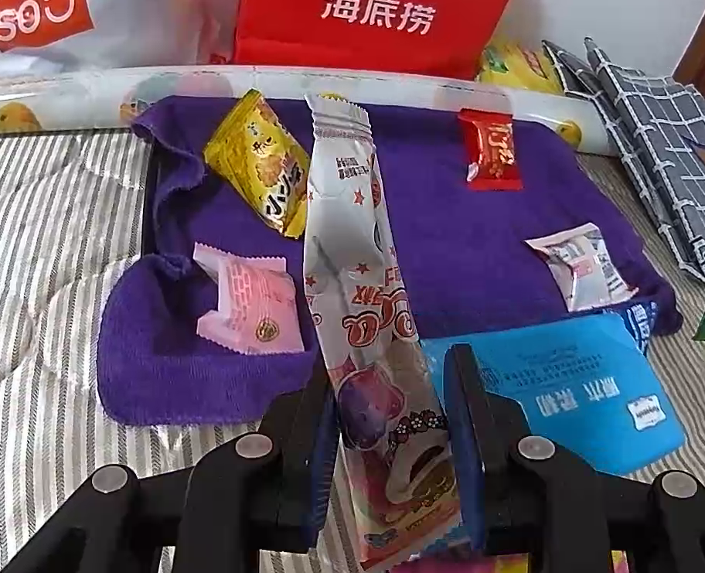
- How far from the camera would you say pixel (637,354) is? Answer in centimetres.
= 21.5
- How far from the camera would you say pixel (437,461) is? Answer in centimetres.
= 10.7
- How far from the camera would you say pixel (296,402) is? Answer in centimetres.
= 9.5
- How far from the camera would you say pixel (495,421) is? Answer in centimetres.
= 8.7
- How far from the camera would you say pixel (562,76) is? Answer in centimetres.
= 48.4
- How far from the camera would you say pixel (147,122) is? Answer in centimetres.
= 27.1
